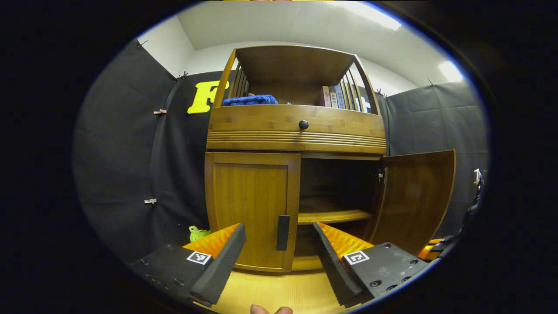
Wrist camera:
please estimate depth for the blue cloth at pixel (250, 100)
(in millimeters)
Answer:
approximately 432 millimeters
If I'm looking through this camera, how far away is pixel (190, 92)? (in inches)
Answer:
approximately 31.6 inches
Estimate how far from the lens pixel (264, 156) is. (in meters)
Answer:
approximately 0.375 meters
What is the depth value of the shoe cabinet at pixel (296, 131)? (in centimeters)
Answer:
approximately 37.5 centimeters
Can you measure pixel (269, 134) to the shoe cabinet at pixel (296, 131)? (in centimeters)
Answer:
approximately 7.6 centimeters
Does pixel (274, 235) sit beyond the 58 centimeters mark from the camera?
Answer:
nope
